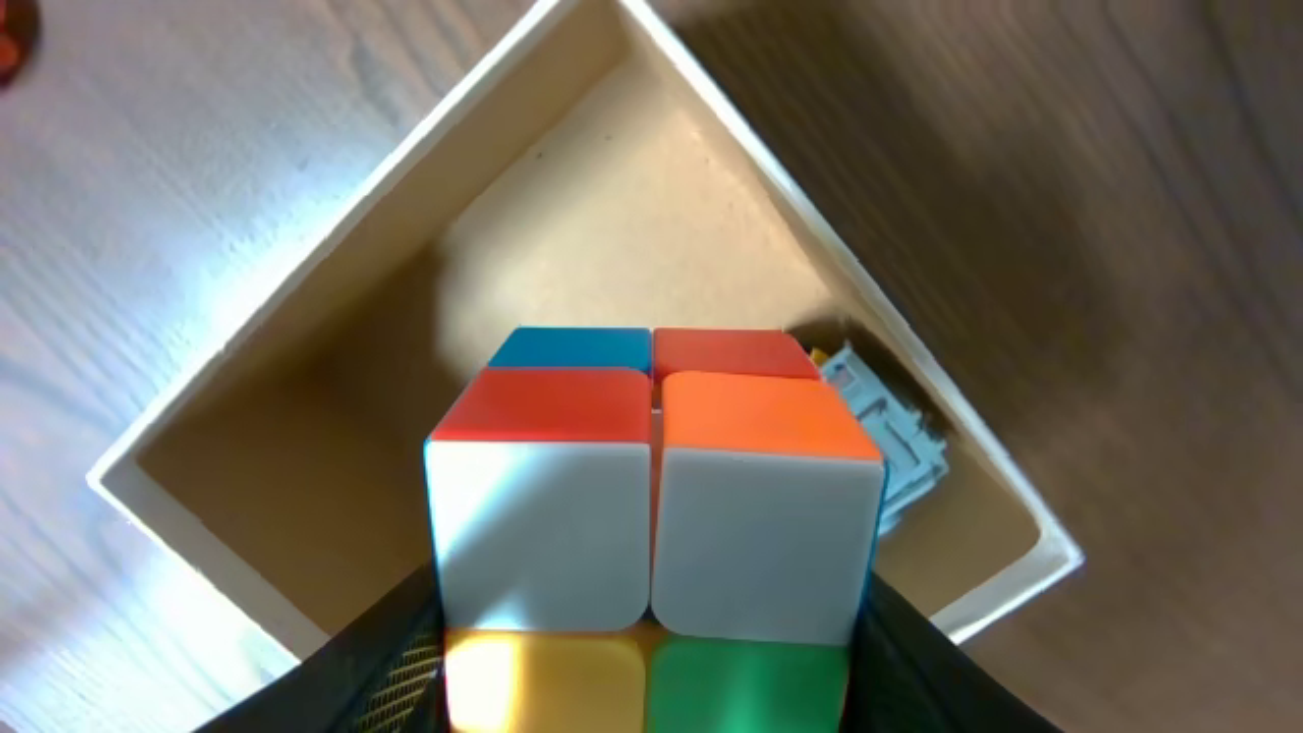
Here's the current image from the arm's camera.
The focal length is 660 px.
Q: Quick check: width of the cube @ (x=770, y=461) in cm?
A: 2.5 centimeters.
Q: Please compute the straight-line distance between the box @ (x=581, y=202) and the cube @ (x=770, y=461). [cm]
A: 19.2 centimeters.
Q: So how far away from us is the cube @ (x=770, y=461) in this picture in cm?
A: 7.5 centimeters.
